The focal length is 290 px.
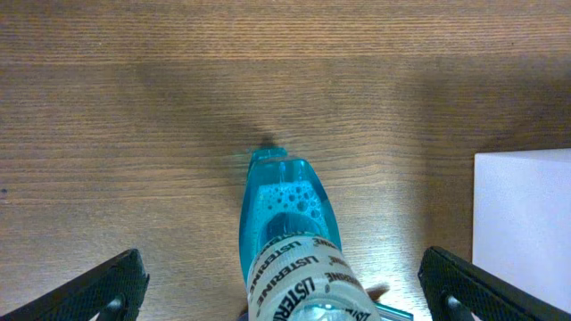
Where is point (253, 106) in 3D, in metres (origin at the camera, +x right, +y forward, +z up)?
(-0.026, 0.234, 0.044)

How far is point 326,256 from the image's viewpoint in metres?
0.077

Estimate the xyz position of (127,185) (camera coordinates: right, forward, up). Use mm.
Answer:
(-125, 227, -19)

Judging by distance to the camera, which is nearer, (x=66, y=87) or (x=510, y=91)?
(x=66, y=87)

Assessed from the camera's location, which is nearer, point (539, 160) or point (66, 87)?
point (539, 160)

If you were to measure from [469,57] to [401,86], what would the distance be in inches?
2.66

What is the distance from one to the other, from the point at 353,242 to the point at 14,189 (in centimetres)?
27.2

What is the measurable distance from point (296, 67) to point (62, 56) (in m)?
0.178

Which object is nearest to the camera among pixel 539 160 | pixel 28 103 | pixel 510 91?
pixel 539 160

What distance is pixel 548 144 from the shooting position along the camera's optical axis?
0.861 feet

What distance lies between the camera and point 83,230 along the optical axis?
22.6 centimetres

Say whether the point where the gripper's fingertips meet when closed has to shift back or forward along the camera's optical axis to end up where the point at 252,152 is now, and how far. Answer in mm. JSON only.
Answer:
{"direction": "forward", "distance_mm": 140}

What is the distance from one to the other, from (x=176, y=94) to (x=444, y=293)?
0.706 feet

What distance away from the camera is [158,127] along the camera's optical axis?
227 mm

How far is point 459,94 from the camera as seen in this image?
24.9cm

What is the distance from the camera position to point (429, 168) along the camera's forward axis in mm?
252

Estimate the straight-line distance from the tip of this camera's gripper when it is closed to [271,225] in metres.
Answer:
0.013

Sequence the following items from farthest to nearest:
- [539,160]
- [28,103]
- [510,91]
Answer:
[510,91]
[28,103]
[539,160]

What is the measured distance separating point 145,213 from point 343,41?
0.212 metres

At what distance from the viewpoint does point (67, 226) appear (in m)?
0.224

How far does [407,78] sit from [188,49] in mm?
180

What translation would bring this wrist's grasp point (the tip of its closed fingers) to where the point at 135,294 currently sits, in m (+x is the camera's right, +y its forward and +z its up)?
(-0.046, -0.006, -0.008)

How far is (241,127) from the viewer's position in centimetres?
23.4

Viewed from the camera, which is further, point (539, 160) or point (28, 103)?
point (28, 103)

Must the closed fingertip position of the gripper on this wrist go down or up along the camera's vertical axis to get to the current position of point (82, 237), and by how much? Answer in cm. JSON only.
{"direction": "down", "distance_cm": 2.7}

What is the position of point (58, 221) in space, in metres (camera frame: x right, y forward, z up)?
(-0.177, 0.223, -0.047)

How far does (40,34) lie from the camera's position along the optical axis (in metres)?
0.213
